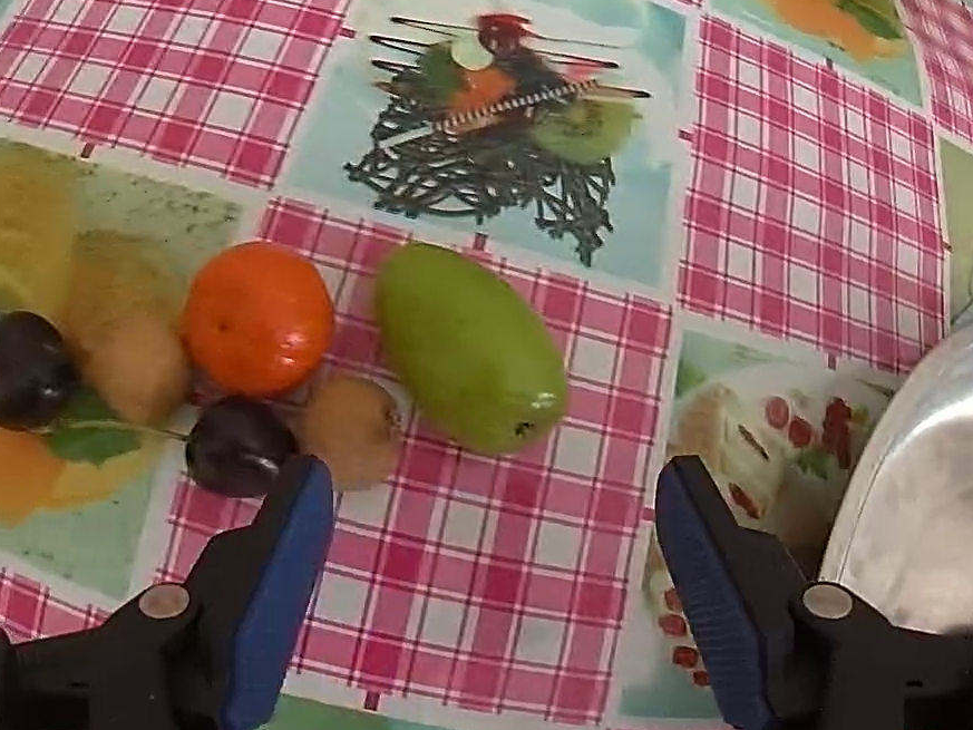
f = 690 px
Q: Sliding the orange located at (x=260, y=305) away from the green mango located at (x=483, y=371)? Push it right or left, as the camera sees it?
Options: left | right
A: left
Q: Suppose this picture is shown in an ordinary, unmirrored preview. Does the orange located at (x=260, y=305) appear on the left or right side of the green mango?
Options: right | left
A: left
